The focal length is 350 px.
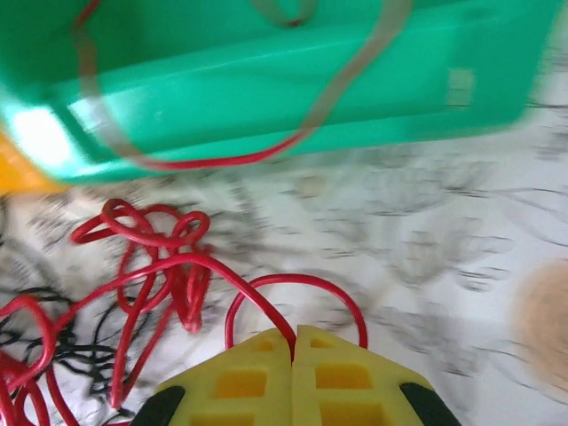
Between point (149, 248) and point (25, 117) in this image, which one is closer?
point (25, 117)

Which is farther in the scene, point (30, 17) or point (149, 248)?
point (149, 248)

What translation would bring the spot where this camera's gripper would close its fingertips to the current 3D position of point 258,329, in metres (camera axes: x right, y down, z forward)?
(-0.010, 0.003, 0.021)

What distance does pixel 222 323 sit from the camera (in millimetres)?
117

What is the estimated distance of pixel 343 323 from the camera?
0.11 meters

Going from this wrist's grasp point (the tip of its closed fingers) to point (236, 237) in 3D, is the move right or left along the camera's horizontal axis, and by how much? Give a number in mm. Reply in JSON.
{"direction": "left", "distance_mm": 18}

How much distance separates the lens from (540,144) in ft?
0.32

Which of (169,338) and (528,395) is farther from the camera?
(169,338)

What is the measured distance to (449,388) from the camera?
101mm

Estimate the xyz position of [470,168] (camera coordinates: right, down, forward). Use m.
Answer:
(0.055, -0.013, 0.102)

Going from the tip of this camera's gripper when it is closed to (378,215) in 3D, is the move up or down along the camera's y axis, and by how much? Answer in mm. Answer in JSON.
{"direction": "up", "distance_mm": 35}

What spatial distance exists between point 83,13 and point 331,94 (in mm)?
76

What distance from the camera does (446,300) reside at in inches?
4.02

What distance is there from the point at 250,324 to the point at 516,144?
0.324ft

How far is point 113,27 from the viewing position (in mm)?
109

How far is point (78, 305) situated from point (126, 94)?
0.286 feet

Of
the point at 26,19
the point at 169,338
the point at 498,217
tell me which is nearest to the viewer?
the point at 26,19

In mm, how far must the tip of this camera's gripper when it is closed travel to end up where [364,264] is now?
33

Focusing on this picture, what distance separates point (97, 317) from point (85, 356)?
0.01m

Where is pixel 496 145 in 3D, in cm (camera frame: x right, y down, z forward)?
(6.2, -2.0, 10.1)

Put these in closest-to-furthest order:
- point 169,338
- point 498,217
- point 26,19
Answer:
point 26,19 → point 498,217 → point 169,338

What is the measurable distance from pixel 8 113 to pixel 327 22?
9.2cm

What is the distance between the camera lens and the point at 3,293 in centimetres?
13.9

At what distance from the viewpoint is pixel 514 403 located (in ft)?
0.32

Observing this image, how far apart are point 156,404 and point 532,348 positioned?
99 mm

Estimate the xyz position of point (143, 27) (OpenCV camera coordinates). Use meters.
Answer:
(-0.051, -0.066, 0.121)

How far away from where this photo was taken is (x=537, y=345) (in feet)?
0.32
